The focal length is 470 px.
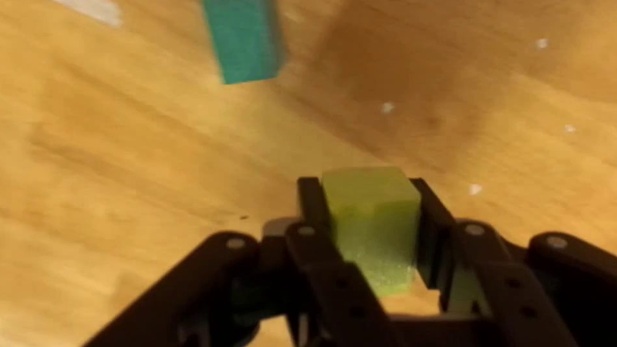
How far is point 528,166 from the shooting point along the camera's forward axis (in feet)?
0.91

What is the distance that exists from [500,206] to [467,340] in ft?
0.71

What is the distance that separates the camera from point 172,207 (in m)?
0.31

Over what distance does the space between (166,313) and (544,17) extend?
23.4 centimetres

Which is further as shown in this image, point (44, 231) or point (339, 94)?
point (44, 231)

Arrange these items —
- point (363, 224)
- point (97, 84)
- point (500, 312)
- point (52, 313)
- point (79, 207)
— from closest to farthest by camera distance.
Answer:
1. point (500, 312)
2. point (363, 224)
3. point (97, 84)
4. point (79, 207)
5. point (52, 313)

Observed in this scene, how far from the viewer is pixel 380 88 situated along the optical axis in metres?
0.26

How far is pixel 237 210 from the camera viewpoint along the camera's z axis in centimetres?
30.5

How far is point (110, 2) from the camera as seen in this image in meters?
0.26

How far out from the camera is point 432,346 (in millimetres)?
90

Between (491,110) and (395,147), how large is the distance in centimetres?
5.5

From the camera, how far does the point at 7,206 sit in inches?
12.56

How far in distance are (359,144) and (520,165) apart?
0.09m

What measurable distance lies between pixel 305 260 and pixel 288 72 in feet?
0.57

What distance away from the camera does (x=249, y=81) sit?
0.25 meters

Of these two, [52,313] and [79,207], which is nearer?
[79,207]

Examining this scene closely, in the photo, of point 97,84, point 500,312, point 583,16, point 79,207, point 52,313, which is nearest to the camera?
point 500,312

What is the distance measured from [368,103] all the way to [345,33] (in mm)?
40

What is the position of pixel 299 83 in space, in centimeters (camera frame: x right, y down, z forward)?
(-0.5, -5.0, 26.6)

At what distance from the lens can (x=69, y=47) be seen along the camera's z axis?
10.52 inches

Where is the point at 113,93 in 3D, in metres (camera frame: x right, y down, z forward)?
(-0.116, -0.048, 0.277)

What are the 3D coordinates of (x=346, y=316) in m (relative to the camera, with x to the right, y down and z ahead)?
(0.007, 0.026, 0.087)
